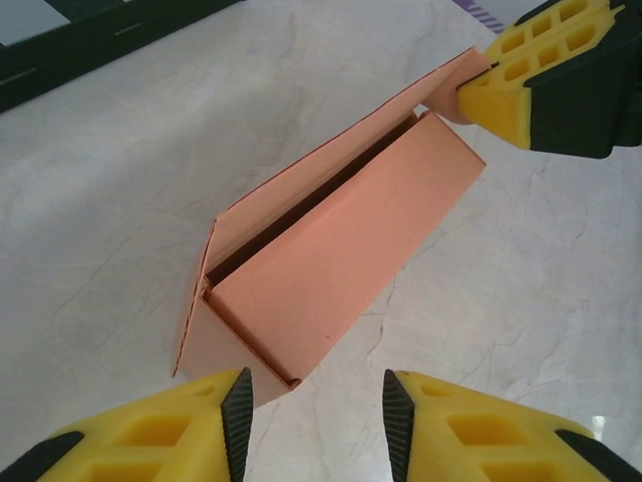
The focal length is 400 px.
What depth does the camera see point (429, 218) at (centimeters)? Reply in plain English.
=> Along the camera's viewing axis, point (429, 218) is 16.8 centimeters out.
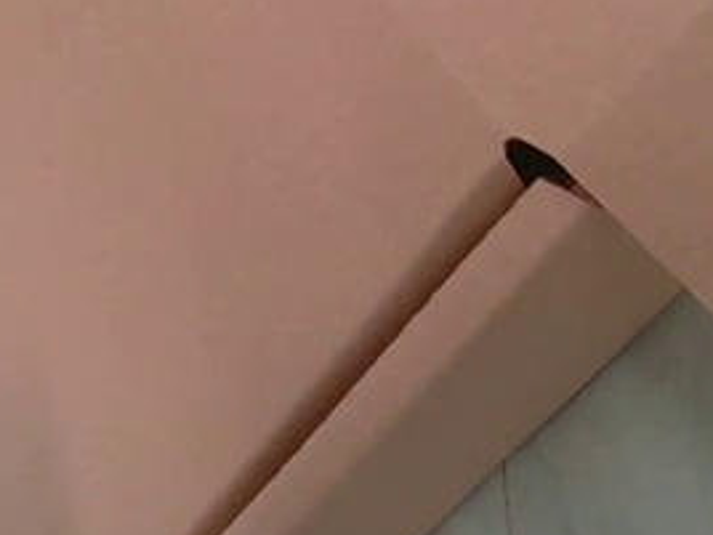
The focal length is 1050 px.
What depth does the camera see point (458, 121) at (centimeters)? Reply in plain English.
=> Along the camera's viewing axis, point (458, 121) is 9.8 centimeters out.
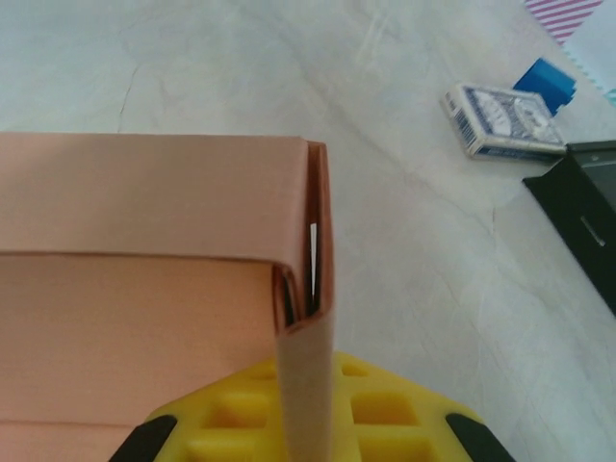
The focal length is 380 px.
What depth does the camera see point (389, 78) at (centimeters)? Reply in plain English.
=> Along the camera's viewing axis, point (389, 78) is 31.2 centimeters out.
